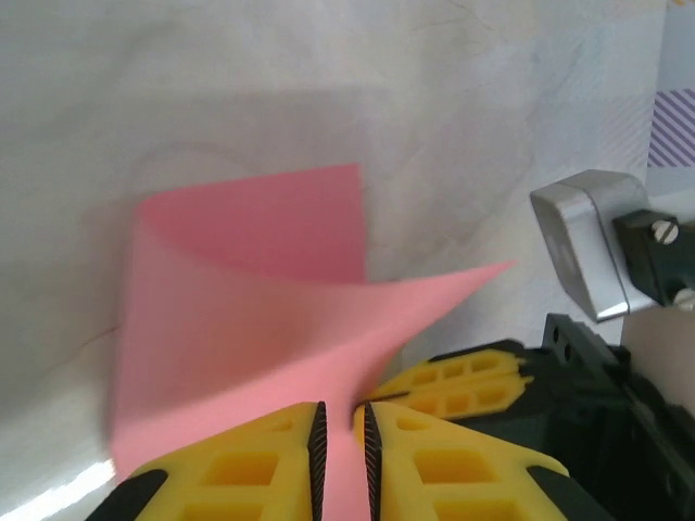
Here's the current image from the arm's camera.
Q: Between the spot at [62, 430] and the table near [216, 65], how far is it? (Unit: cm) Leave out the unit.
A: 9.3
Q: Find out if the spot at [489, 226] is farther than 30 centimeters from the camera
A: No.
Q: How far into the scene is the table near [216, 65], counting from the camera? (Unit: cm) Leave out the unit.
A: 10.6
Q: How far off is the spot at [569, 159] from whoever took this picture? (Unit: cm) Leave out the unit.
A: 29.3
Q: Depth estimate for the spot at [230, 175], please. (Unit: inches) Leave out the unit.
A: 4.5
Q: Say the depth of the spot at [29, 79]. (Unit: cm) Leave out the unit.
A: 8.1
